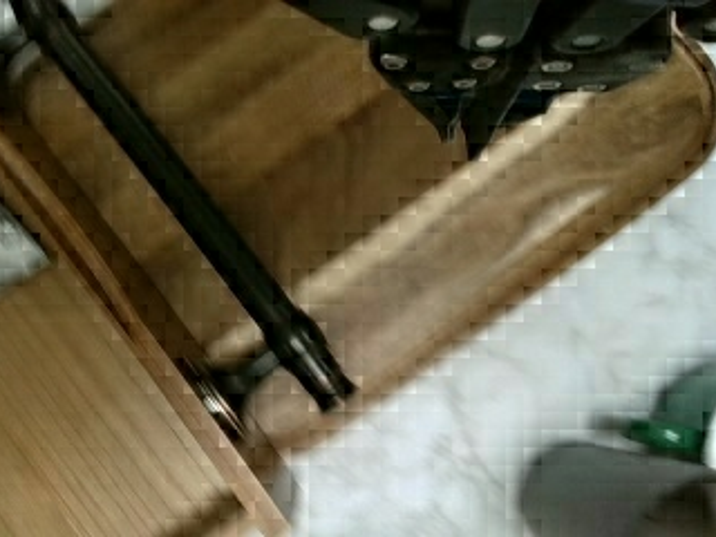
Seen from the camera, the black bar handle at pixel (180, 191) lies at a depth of 36 cm.
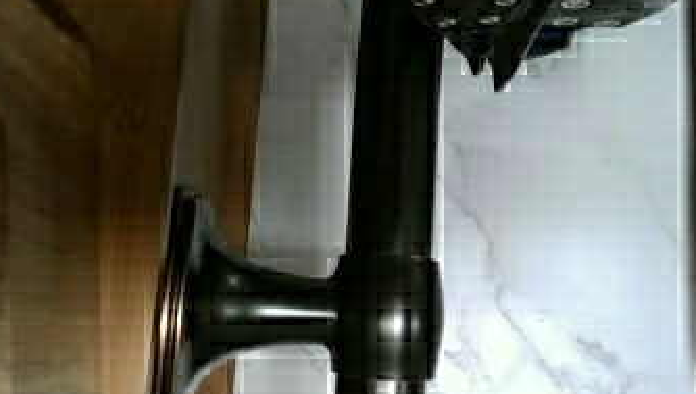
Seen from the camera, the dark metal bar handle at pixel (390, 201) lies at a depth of 13 cm.
